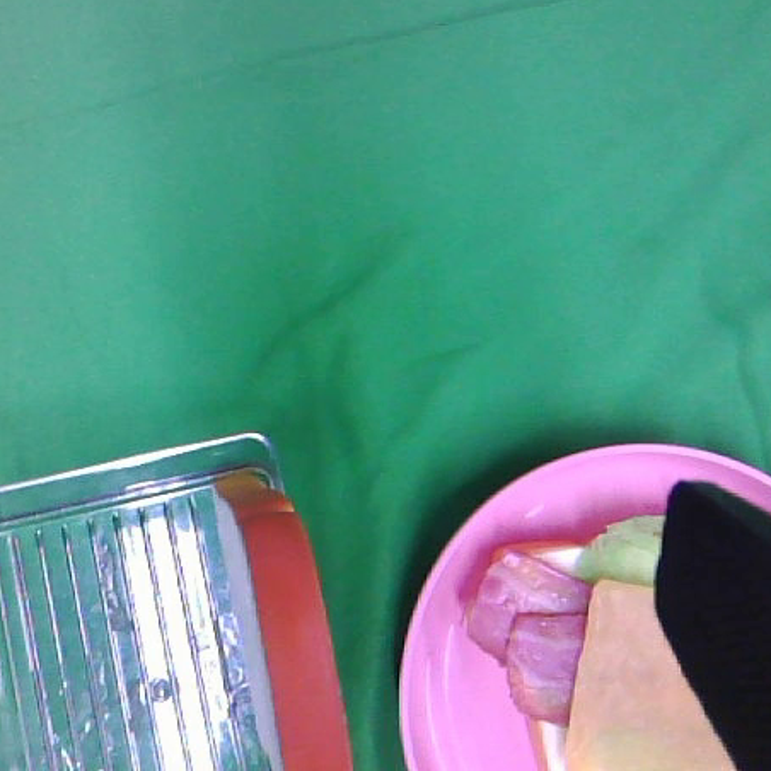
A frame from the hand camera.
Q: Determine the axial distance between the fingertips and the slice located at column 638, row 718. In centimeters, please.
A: 16.2
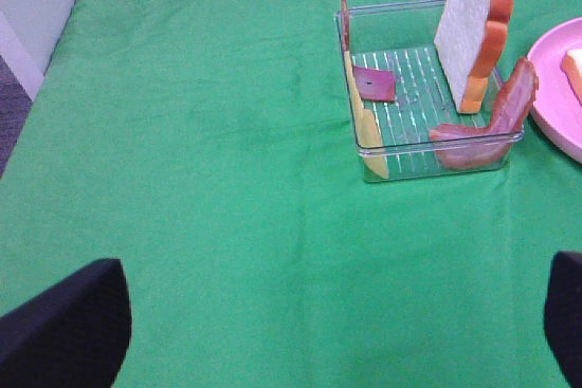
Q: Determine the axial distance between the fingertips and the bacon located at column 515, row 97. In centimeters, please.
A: 29.9
